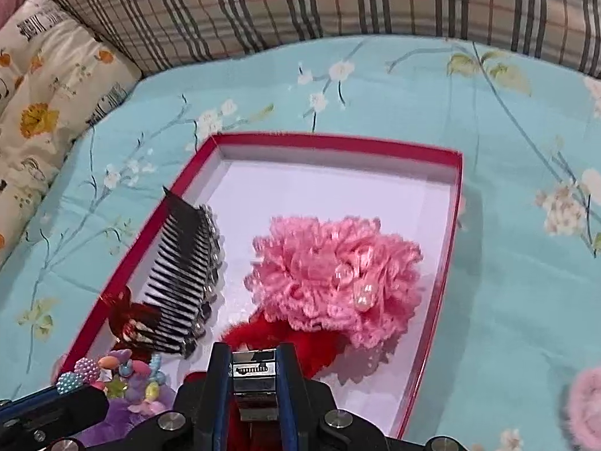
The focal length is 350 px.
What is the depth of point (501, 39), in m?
0.219
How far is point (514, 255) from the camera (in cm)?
17.8
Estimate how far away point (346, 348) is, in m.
0.187
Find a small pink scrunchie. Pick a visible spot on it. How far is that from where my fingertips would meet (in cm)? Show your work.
Where the fingertips would meet: at (252, 359), depth ≈ 12.9 cm
Small pink scrunchie: at (346, 278), depth ≈ 16.4 cm
Ahead = object depth − fingertip depth = 16.4 − 12.9 = 3.5 cm
Right of the fingertips ≈ 4.5 cm
Down from the fingertips ≈ -2.9 cm
Distance = √(ahead² + right² + down²) = √(3.5² + 4.5² + (-2.9)²) = 6.4 cm
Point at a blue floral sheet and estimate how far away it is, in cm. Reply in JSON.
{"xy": [508, 355], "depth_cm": 15.2}
